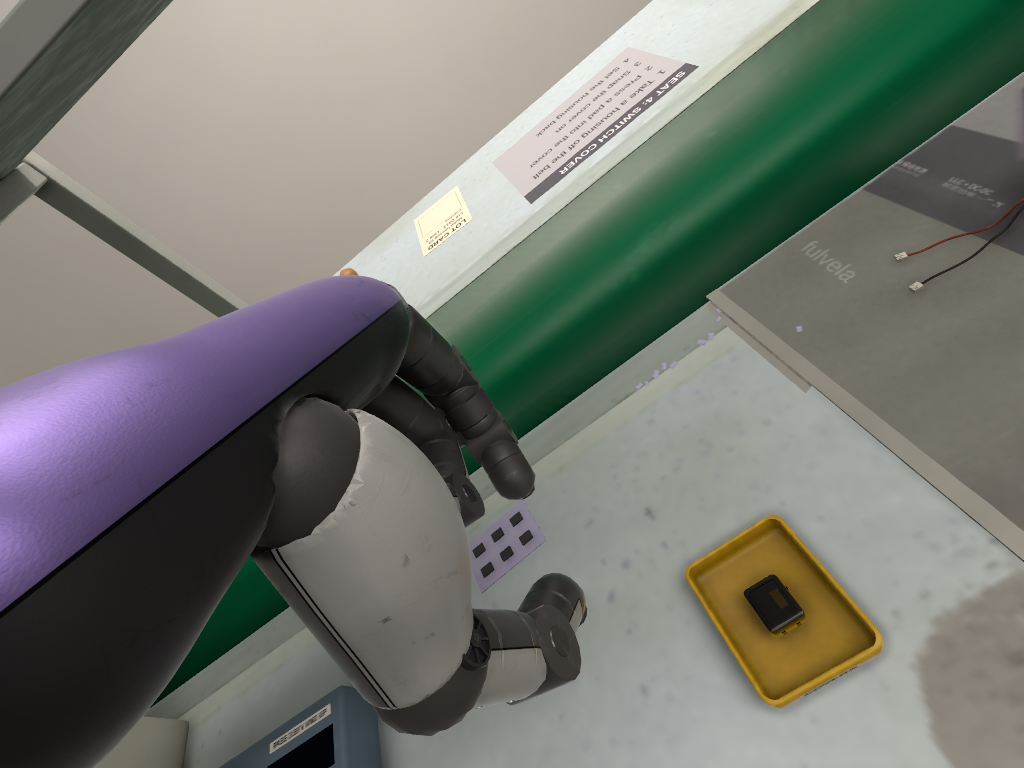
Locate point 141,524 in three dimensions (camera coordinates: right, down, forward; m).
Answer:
(-0.059, 0.022, 0.081)

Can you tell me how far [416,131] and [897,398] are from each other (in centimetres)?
184.6

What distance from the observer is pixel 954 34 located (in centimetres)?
49.7

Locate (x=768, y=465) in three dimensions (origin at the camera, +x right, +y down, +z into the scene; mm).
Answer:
(189, 60, 375)

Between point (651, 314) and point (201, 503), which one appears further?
point (651, 314)

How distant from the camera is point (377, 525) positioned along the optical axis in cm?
12.5

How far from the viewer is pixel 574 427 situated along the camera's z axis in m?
0.492

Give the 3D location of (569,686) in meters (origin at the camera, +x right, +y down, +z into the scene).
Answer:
(0.042, 0.219, 0.368)

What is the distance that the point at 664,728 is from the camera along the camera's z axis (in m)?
0.324

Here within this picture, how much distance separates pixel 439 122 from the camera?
1836 mm

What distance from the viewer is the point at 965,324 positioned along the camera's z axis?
35.2cm

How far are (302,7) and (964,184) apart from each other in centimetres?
178.1

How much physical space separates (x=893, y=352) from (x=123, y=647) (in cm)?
44.8

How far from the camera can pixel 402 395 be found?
0.255 meters

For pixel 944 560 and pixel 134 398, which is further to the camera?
pixel 944 560

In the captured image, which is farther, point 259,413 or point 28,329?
point 28,329

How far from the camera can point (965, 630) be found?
0.898ft

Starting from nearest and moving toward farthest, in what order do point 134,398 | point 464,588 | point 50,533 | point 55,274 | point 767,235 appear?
point 50,533 → point 134,398 → point 464,588 → point 767,235 → point 55,274

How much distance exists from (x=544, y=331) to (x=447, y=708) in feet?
1.556

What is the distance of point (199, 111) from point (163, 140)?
151 millimetres

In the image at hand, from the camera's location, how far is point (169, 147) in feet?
5.366

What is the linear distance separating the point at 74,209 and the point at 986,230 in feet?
2.747

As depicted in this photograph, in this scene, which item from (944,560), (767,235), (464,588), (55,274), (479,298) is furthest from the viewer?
(55,274)
